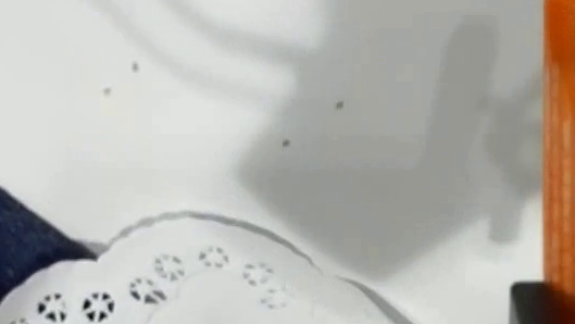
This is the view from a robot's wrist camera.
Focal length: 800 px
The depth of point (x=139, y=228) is 33 cm.
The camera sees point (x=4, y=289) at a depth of 35 cm.
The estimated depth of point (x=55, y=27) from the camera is 29 cm.
